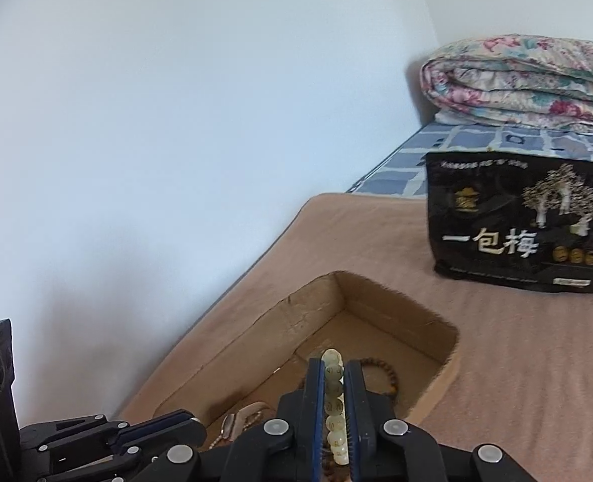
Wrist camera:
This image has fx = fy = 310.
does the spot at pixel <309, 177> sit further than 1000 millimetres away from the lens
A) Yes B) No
B

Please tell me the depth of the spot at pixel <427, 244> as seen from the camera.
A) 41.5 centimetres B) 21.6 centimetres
A

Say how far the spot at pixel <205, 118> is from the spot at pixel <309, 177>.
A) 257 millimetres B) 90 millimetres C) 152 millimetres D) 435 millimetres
A

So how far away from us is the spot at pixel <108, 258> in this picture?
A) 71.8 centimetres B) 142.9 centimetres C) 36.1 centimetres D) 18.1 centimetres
C

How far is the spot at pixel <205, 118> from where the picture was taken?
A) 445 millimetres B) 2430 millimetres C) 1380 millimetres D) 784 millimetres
A

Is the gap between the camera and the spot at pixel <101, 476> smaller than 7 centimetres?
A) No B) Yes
A

